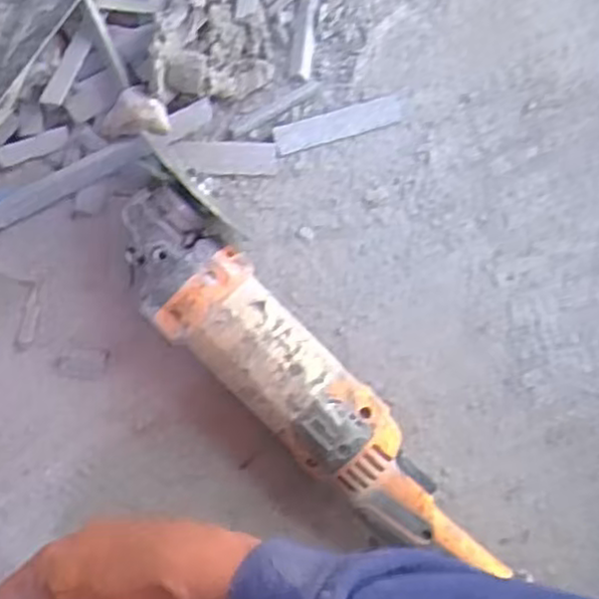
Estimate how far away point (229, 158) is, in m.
0.549
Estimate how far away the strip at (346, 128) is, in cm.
55.5
